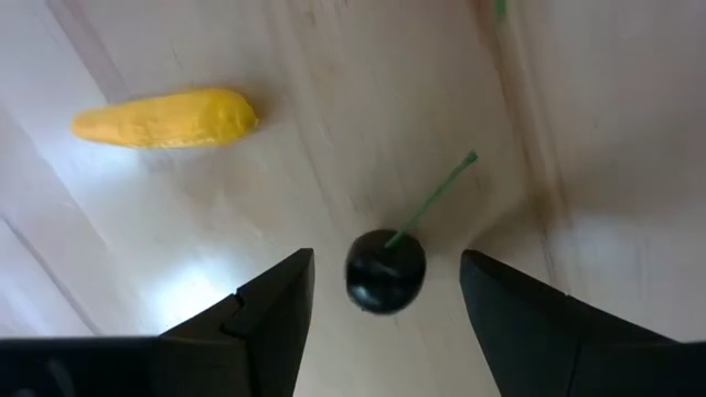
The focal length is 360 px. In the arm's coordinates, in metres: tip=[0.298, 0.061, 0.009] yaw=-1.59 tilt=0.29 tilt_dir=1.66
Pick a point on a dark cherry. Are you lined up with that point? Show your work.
Dark cherry: at (385, 270)
Spot straight below the gripper: (389, 264)
Gap right in the image ≈ 0.000 m
Gap up in the image ≈ 0.002 m
Image right, in the arm's axes = (cos(yaw), sin(yaw)) = (cos(-1.59), sin(-1.59)) = (-0.019, -1.000)
Image up, in the arm's axes = (-sin(yaw), cos(yaw)) = (1.000, -0.019)
Move = gap right × image right + gap up × image up = 0.000 × (-0.019, -1.000) + 0.002 × (1.000, -0.019) = (0.002, 0.000) m
Target = tip + move = (0.298, 0.061) + (0.002, 0.000) = (0.300, 0.061) m
Distance to move = √(0.002² + 0.000²) = 0.002 m
Lined up (within 0.02 m)? 0.002 < 0.02, so yes
